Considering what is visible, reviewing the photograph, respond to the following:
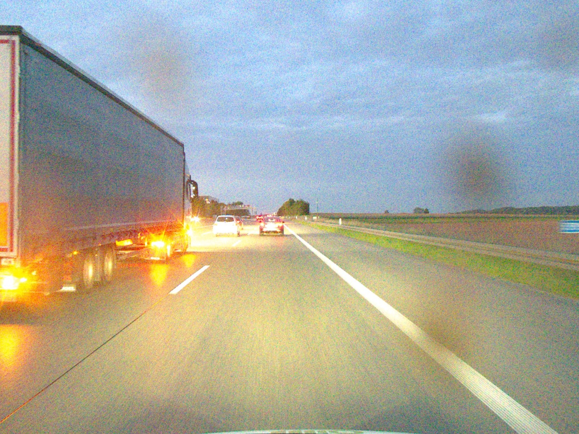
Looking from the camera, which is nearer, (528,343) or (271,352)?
(271,352)

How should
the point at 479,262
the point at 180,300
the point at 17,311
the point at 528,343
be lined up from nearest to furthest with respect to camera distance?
the point at 528,343
the point at 17,311
the point at 180,300
the point at 479,262

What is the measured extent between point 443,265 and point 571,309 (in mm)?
8622

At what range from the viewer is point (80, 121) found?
1049cm

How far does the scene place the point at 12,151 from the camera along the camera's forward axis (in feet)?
25.6

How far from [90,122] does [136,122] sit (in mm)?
3434

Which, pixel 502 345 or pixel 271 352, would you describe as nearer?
pixel 271 352

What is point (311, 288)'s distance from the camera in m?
12.3

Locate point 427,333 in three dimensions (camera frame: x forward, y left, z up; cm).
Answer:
(761, -179, -144)

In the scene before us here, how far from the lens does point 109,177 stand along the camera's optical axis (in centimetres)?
1218

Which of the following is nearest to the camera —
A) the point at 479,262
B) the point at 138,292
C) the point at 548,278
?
the point at 138,292

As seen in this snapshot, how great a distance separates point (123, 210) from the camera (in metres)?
13.3

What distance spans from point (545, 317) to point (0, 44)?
28.0ft

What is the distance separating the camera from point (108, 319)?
27.9 ft

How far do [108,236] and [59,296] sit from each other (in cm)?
282

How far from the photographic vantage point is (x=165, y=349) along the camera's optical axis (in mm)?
6614

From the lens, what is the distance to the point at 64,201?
966 cm

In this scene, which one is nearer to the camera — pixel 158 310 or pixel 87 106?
pixel 158 310

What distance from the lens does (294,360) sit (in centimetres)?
621

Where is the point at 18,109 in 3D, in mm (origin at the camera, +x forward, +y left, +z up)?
(7935, 3687, 1392)

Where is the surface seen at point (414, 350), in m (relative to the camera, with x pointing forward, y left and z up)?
(6.67, -1.42, -1.45)

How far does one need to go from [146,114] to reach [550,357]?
11.9 m

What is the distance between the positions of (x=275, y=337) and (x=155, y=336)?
1.52 m
